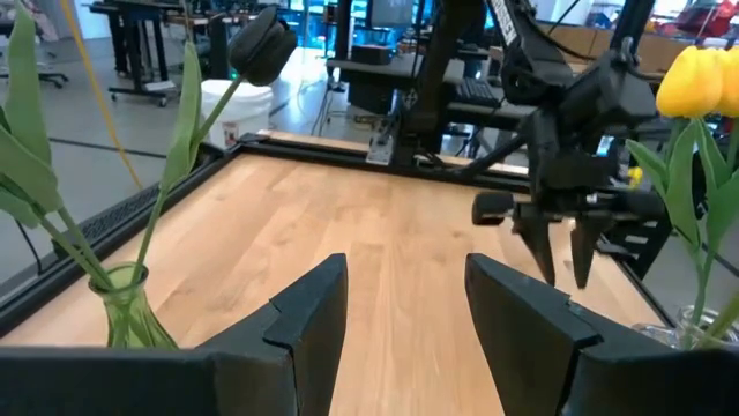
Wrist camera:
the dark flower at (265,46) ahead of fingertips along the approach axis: 16 centimeters
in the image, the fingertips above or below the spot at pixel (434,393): Above
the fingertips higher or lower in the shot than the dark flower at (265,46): Lower
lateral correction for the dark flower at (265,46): 8 centimeters to the left
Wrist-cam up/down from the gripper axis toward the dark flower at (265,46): Up
